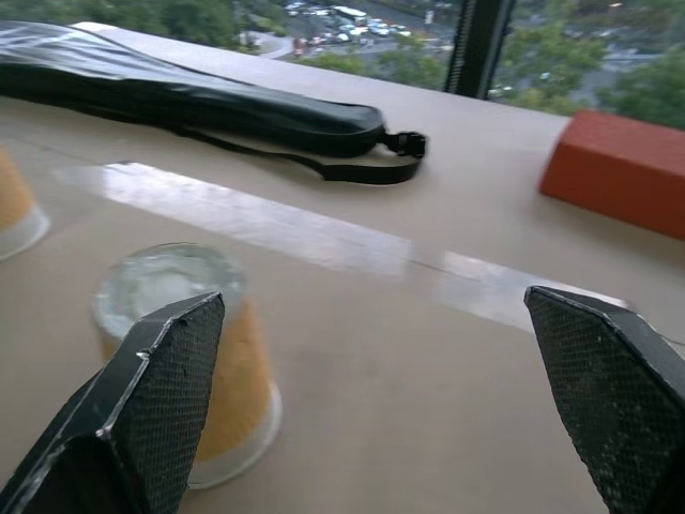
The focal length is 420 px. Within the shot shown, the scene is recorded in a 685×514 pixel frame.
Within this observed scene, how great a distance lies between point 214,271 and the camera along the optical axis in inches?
6.22

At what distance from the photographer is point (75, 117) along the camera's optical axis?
18.02 inches

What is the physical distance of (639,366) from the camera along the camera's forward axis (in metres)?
0.064

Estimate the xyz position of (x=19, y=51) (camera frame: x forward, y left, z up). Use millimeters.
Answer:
(478, 362, 234)

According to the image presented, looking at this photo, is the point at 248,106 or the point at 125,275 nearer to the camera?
the point at 125,275

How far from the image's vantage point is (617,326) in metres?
0.071

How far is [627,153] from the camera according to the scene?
355 mm

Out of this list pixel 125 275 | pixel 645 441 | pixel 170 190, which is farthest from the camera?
pixel 170 190

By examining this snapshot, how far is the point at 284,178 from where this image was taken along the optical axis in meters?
0.384

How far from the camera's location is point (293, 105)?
1.416ft

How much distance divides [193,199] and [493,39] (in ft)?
2.919

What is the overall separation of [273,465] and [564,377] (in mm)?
139

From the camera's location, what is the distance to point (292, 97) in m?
0.450

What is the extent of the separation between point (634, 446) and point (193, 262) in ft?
0.462

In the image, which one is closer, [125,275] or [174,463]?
[174,463]

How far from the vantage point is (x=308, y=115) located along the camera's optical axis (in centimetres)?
42.3

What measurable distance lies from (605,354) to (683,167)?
14.68 inches

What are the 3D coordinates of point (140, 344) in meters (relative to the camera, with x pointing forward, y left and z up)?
(0.070, 0.033, -0.015)

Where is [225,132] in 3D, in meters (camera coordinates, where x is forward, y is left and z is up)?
(0.448, 0.118, 0.132)

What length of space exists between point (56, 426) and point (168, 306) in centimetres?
3.1

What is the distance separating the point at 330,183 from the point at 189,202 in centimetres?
12.1

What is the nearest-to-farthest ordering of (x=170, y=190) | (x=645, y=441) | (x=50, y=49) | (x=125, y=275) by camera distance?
(x=645, y=441), (x=125, y=275), (x=170, y=190), (x=50, y=49)

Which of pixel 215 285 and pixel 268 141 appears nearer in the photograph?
pixel 215 285
